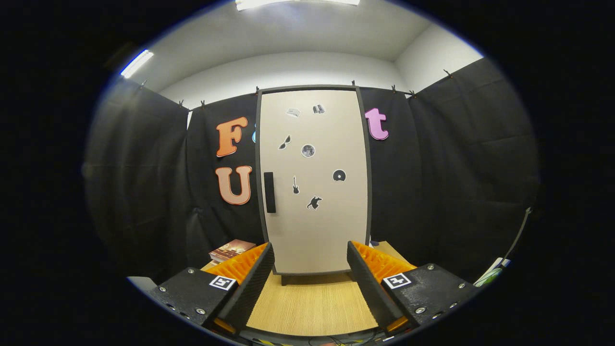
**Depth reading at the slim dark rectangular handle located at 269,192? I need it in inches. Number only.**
17.9

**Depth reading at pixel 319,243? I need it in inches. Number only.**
19.4

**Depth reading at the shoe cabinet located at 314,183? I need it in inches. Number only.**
18.4

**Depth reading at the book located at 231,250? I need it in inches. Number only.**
27.0

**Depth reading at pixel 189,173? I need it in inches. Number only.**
35.7

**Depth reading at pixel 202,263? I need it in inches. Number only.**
31.3

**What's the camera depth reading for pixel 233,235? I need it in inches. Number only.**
39.5

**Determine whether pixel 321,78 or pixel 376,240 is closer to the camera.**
pixel 376,240

